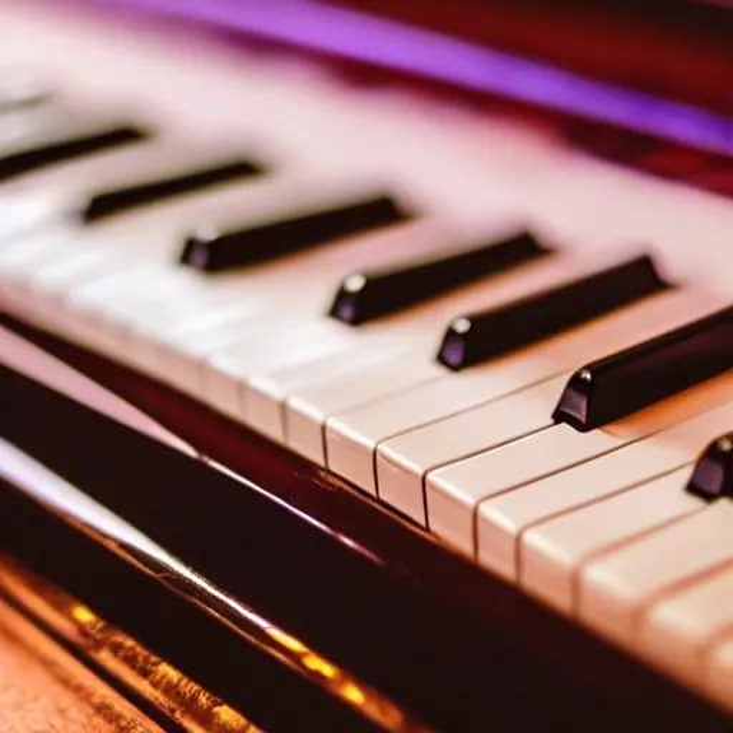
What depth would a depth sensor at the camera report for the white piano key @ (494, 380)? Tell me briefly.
Estimated at 675 millimeters.
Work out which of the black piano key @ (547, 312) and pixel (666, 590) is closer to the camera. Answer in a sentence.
That would be pixel (666, 590).
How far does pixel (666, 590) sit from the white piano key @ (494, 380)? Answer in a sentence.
My estimate is 132 millimeters.
